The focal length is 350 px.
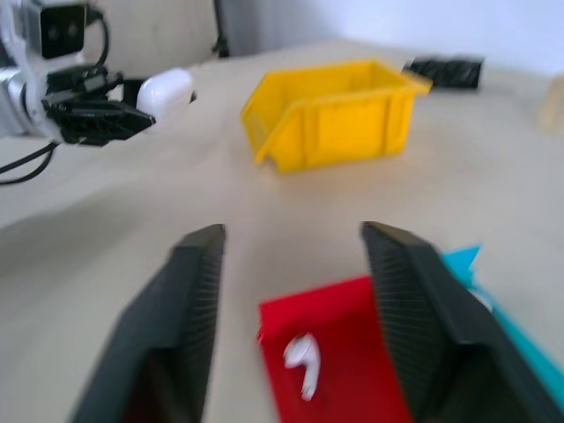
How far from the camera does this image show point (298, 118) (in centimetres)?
33.4

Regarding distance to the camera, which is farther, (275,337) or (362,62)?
(362,62)

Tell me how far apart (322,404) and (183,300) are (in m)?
0.142

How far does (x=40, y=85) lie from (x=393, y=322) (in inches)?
11.96

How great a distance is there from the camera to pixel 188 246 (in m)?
0.077

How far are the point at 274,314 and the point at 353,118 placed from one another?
0.235 meters

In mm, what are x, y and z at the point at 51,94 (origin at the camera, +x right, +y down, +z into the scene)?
(-177, -91, 267)

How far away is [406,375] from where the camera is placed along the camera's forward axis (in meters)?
0.072

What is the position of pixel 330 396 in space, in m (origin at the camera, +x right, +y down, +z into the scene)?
(0.027, 0.095, 0.177)

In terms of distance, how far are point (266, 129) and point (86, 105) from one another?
0.522 ft

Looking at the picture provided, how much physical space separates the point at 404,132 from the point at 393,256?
333 mm

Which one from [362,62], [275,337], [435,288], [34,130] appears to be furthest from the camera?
[362,62]

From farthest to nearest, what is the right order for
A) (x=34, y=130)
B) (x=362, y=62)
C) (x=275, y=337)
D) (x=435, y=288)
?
(x=362, y=62) > (x=34, y=130) > (x=275, y=337) > (x=435, y=288)

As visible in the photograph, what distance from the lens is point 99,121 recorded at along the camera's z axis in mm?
264

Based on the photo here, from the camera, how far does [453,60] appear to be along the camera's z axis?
0.535m

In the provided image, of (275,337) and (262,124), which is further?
(262,124)

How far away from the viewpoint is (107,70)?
295mm

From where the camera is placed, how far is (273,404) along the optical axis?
17.8 cm

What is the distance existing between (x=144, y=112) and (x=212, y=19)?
1079 mm

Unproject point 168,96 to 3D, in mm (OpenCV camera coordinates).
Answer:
(-84, -88, 264)

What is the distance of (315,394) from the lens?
0.179 m

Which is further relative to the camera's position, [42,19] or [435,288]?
[42,19]

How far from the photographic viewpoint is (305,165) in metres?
0.374
